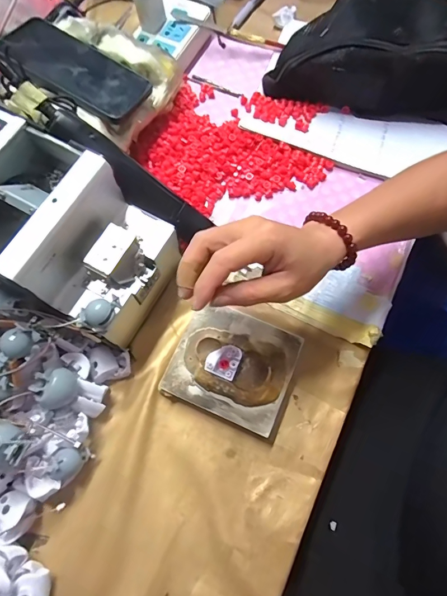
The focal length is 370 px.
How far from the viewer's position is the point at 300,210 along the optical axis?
1.535ft

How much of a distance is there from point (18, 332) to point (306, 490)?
303 mm

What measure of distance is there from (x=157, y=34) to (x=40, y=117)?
0.29 m

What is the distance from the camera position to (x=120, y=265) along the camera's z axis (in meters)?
0.33

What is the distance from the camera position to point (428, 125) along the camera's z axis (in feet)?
1.65

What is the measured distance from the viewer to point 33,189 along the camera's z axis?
33.8cm

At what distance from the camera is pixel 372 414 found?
1.793 ft

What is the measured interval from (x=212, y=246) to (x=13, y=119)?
21.9 centimetres

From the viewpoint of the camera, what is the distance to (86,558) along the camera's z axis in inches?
13.46

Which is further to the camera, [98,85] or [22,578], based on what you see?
[98,85]

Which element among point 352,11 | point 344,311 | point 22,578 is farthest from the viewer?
point 352,11

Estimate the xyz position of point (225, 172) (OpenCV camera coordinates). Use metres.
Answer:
(0.003, -0.160, 0.472)

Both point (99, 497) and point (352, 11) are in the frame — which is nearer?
point (99, 497)

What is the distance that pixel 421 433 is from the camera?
0.53 meters

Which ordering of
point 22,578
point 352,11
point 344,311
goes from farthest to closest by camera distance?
point 352,11, point 344,311, point 22,578

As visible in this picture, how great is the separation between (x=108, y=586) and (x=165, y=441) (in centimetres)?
13.0

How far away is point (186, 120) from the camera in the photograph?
0.50 metres

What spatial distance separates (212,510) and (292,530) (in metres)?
0.08

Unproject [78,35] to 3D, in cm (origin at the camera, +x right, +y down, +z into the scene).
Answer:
(-17.6, -32.0, 45.0)

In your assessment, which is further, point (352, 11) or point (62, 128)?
point (352, 11)

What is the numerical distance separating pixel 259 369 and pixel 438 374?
309 mm

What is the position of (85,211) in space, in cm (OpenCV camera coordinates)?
(-12.5, -7.9, 33.9)

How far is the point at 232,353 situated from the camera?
14.61 inches
